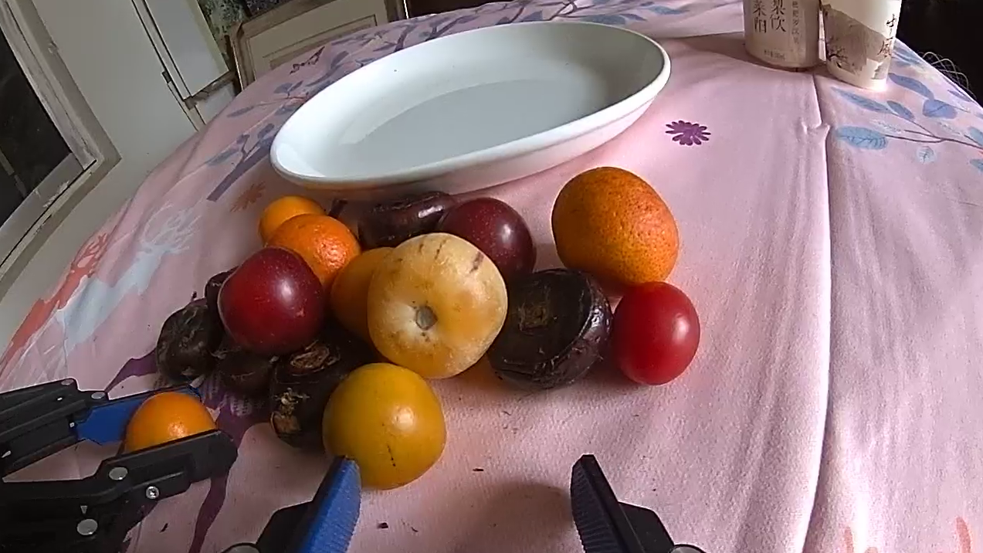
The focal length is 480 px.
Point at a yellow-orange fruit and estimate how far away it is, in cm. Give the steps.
Pixel: (384, 426)
Edge pixels: (339, 382), (432, 467)
Size in pixels = sqrt((432 - 339)^2 + (467 - 382)^2) = 126 px
Physical size: about 3.5 cm
Depth = focal length * physical size / size in pixels = 480 * 3.5 / 126 = 13.3 cm
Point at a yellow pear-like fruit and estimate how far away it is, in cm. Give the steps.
Pixel: (438, 307)
Edge pixels: (431, 233), (441, 378)
Size in pixels = sqrt((441 - 431)^2 + (378 - 233)^2) = 145 px
Physical size: about 4.2 cm
Depth = focal length * physical size / size in pixels = 480 * 4.2 / 145 = 13.9 cm
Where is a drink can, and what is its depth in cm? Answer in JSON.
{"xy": [777, 13], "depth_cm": 22.6}
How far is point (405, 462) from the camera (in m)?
0.127
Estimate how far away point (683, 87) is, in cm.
25.9
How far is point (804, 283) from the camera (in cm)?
14.6
